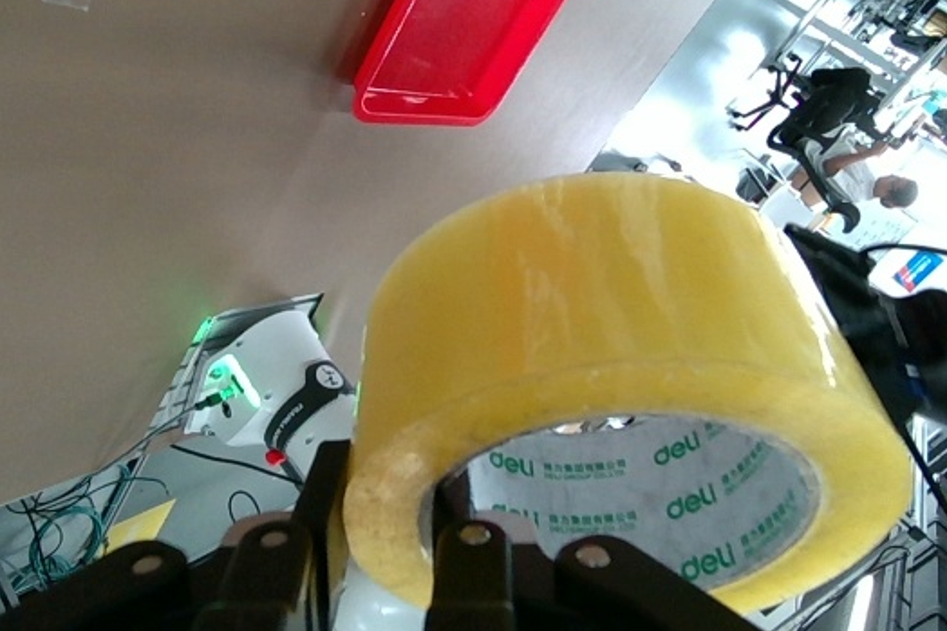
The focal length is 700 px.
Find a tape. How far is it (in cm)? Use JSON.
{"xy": [606, 344], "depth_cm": 11.3}
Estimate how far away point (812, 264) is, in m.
0.40
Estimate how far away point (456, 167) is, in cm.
103.5
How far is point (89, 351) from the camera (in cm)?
74.0
